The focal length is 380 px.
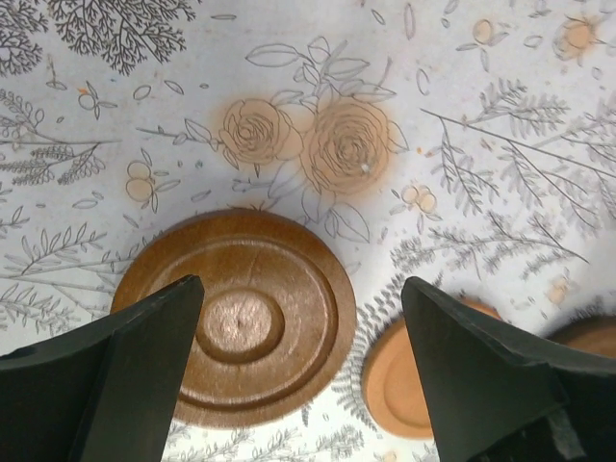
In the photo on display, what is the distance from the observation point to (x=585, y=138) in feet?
0.610

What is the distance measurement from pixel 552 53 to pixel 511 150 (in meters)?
0.045

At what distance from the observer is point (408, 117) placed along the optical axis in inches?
6.49

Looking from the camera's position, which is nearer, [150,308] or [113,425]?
[113,425]

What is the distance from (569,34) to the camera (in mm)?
168

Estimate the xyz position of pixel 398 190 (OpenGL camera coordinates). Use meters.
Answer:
(0.041, 0.022, -0.174)

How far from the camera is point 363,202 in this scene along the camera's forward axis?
17.3 centimetres

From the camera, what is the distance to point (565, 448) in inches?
2.39

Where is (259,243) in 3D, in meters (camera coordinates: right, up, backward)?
(-0.022, -0.003, -0.159)

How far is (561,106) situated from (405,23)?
8.9 centimetres

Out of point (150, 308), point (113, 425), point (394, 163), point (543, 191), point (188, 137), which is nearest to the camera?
point (113, 425)

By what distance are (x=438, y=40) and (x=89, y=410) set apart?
0.572 ft

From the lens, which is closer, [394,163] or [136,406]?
[136,406]

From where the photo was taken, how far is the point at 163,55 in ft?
0.455

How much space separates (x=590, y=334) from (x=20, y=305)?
29.1 cm

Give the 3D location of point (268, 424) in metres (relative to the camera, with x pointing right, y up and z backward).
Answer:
(-0.023, -0.102, -0.202)

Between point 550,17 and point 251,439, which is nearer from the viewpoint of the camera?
point 550,17

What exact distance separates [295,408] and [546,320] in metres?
0.155

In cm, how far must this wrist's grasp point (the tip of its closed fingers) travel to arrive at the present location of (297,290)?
2.2

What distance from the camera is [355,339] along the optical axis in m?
0.196

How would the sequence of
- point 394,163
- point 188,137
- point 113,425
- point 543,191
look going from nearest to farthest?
point 113,425, point 188,137, point 394,163, point 543,191

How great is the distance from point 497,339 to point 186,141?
129 millimetres

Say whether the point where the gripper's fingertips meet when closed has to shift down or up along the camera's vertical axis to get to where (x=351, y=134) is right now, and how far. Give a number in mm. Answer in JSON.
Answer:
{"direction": "up", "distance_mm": 63}

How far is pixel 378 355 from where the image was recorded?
194 millimetres

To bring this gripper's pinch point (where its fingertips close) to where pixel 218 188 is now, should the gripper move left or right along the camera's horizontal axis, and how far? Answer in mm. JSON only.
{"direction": "left", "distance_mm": 35}

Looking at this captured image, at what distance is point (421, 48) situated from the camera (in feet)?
0.514

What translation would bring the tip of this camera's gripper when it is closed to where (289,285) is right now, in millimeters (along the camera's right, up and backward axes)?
(-6, -4, -20)
